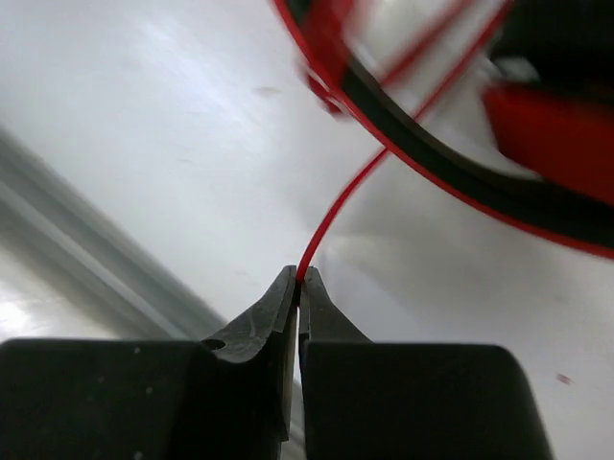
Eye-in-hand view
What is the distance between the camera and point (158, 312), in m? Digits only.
0.214
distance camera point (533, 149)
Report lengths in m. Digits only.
0.086
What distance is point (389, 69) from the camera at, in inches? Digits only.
5.2
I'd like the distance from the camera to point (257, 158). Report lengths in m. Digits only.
0.157
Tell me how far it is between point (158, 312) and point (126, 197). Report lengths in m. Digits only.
0.071
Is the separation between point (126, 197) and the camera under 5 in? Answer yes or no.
No
